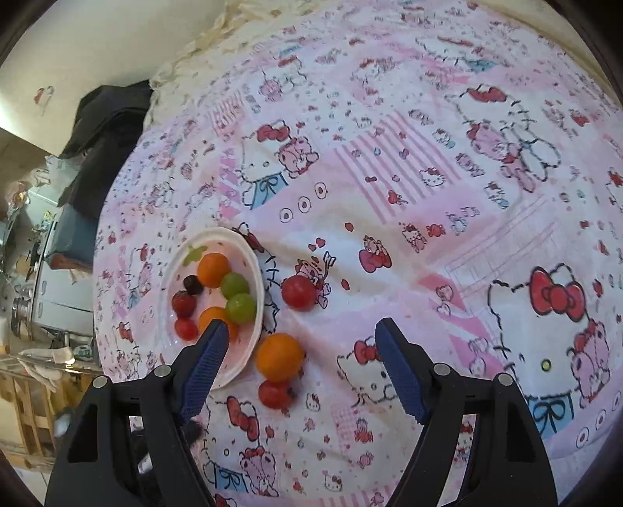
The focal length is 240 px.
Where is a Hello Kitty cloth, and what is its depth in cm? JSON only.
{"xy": [423, 159], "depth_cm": 17.5}
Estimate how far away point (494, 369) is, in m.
0.102
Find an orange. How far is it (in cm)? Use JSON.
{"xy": [280, 358], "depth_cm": 18.6}
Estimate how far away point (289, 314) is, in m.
0.218
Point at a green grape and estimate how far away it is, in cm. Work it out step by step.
Location: (234, 284)
Opposite edges: (220, 288), (246, 280)
Apparent size = √((246 - 220)² + (288 - 280)²) = 27 px
True size ≈ 3.0 cm
Depth = focal length · true size / apparent size = 240 · 3.0 / 27 = 26.7 cm
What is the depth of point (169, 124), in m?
0.597
